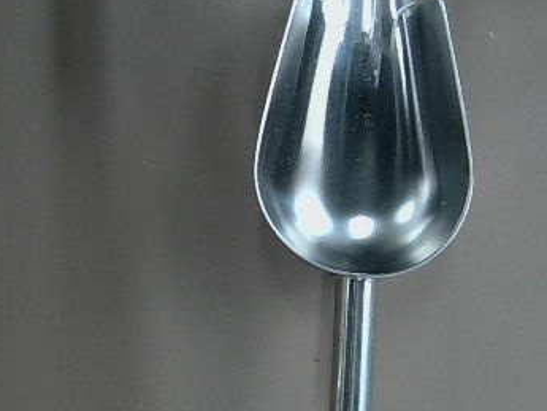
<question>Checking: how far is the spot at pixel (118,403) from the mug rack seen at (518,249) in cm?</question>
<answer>Not in the image</answer>
<question>Is it more than 60 cm from the camera to the spot at pixel (327,386)?</question>
<answer>No</answer>
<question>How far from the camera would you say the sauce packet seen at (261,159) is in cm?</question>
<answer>No sauce packet visible</answer>
<question>Looking at this photo, what's the depth of the metal scoop seen at (363,129) in cm?</question>
<answer>34.9 cm</answer>
